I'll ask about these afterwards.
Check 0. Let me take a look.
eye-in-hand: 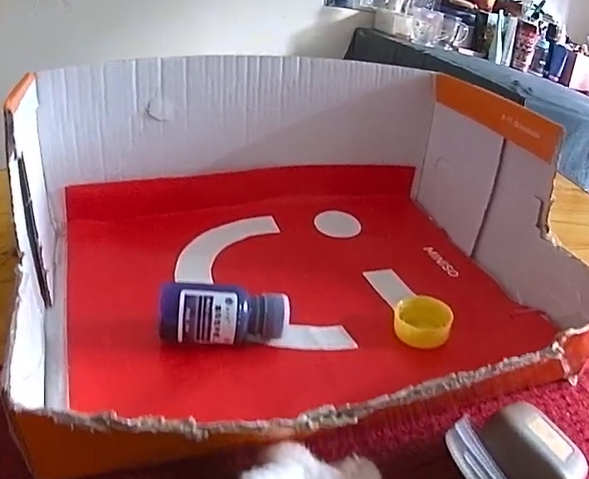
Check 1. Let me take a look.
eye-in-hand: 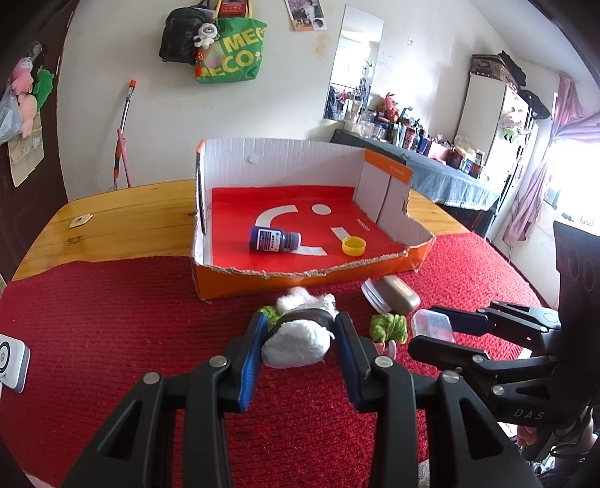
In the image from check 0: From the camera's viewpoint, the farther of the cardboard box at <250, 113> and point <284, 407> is the cardboard box at <250, 113>.
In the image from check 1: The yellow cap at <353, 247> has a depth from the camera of 302 millimetres.
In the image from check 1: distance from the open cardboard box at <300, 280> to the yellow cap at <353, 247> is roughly 127 millimetres
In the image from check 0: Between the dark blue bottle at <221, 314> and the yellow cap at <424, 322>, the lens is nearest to the dark blue bottle.
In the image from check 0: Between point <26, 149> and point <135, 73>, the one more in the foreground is point <26, 149>.
